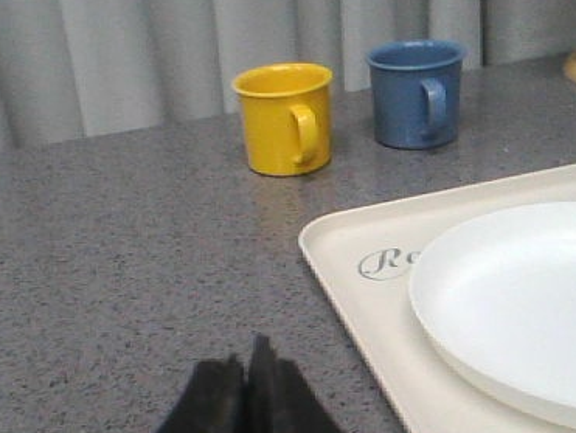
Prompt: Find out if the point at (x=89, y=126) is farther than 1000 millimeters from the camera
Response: No.

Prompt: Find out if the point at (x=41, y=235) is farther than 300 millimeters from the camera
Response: Yes.

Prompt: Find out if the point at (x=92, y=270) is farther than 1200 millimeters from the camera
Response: No.

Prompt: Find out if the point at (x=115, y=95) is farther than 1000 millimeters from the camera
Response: No.

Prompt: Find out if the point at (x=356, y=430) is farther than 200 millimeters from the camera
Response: Yes.

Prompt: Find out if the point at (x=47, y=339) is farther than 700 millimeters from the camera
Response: No.

